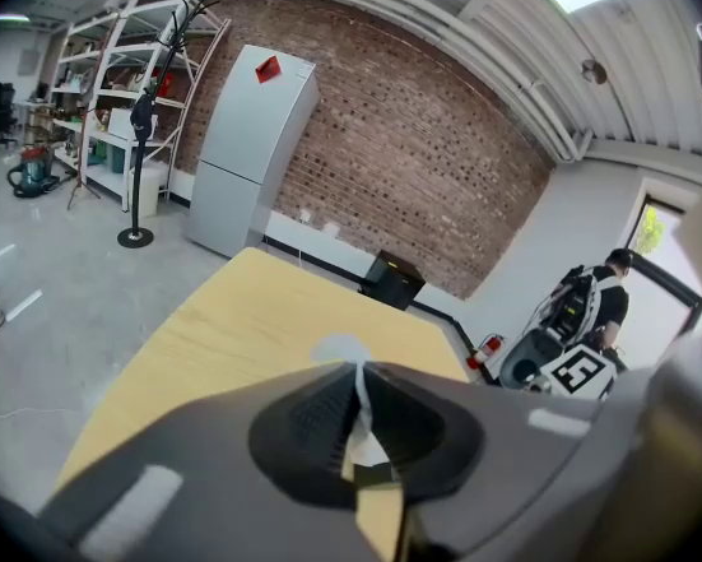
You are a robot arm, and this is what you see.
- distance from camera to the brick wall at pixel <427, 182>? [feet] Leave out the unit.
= 5.5
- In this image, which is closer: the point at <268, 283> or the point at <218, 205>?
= point at <268, 283>
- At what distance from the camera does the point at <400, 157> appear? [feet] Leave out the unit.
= 5.1
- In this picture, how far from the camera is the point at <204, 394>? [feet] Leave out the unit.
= 0.6
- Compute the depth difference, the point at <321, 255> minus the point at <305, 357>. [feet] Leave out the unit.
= 5.7
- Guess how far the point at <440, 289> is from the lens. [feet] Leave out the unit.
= 7.5
